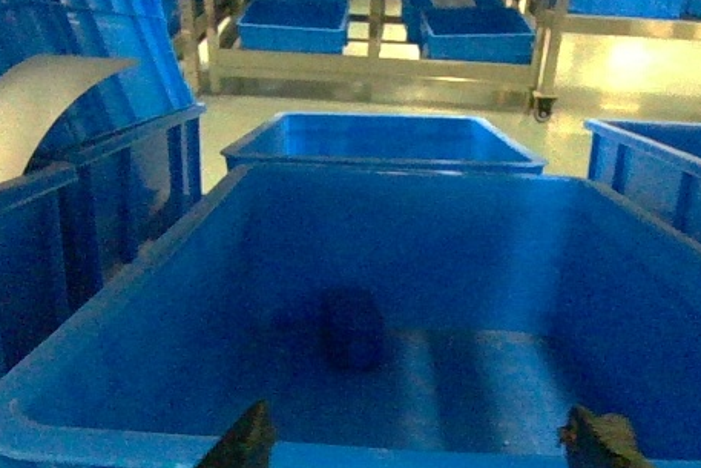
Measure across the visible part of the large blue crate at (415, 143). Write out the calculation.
Physical span ≈ 32.0 cm
Edge pixels: (240, 141), (519, 145)
Span in pixels = sqrt((519 - 240)^2 + (145 - 141)^2) = 279 px
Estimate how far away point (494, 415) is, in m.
0.483
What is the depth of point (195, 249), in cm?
37.2
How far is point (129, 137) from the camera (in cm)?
66.9
